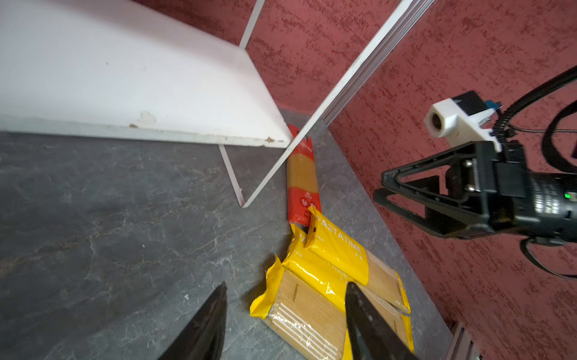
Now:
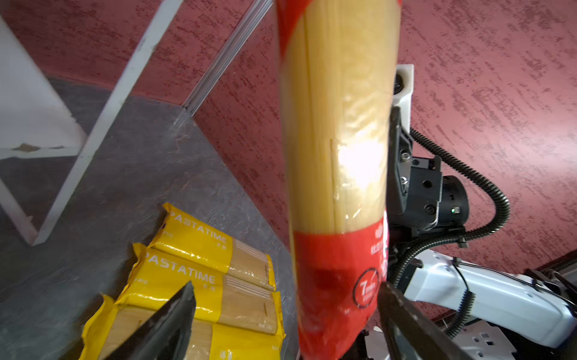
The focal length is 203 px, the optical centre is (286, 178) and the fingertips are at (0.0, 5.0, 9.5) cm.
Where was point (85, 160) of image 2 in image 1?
[288, 151]
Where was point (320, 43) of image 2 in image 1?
out of view
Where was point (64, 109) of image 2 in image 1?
[281, 117]
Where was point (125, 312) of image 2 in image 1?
[287, 273]
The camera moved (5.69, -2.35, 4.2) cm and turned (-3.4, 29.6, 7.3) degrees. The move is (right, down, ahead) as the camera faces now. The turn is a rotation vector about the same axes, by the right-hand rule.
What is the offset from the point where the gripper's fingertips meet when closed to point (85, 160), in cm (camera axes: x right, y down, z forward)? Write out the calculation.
In image 1: (288, 151)
Lens distortion: small
Without the rotation = (288, 151) rotated by (3.4, -29.6, -7.3) degrees = (168, 141)
Shift in x = 168 - 85 = 83 px
Pixels from centre = 168 - 286 = -118 px
Depth = (focal length * move right - pixels from centre * move ahead) / shift = (203 * 5.69 - (-118) * 4.2) / 83 = (1155.07 - (-495.6)) / 83 = 1650.67 / 83 = 19.9 cm
Right of the camera = (x - centre x) * depth / focal length = (85 - 286) * 19.9 / 203 = -19.7 cm
Down from the camera = (y - centre y) * depth / focal length = (160 - 178) * 19.9 / 203 = -1.8 cm
From the fingertips = (right, down, depth) - fingertips = (-19.7, -1.8, 19.9) - (0.0, 5.0, 9.5) = (-19.7, -6.8, 10.4) cm
Between the fingers? no
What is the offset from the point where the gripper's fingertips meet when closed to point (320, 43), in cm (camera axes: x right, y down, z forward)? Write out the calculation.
In image 1: out of view, so can't triangulate
Depth by eye ~ 7.7 cm
Right of the camera ~ 1.3 cm
Down from the camera ~ -4.8 cm
From the fingertips = (right, down, depth) - fingertips = (1.3, -4.8, 7.7) - (0.0, 5.0, 9.5) = (1.3, -9.8, -1.8) cm
Between the fingers? no
